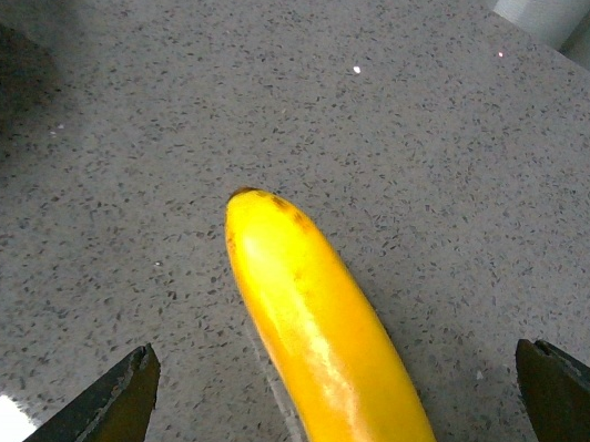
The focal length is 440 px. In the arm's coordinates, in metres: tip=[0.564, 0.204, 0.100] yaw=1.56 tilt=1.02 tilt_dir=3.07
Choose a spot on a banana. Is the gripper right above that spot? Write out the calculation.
Banana: at (337, 365)
Spot straight below the gripper: (306, 383)
Gap right in the image ≈ 0.008 m
Gap up in the image ≈ 0.004 m
Image right, in the arm's axes = (cos(yaw), sin(yaw)) = (cos(1.56), sin(1.56)) = (0.011, 1.000)
Image up, in the arm's axes = (-sin(yaw), cos(yaw)) = (-1.000, 0.011)
Move = gap right * image right + gap up * image up = 0.008 * (0.011, 1.000) + 0.004 * (-1.000, 0.011) = (-0.004, 0.008) m
New position = tip + move = (0.564, 0.204) + (-0.004, 0.008) = (0.560, 0.212) m
Length of the move = sqrt((-0.004)^2 + 0.008^2) = 0.009 m
Lined up (within 0.02 m)? 0.009 < 0.02, so yes
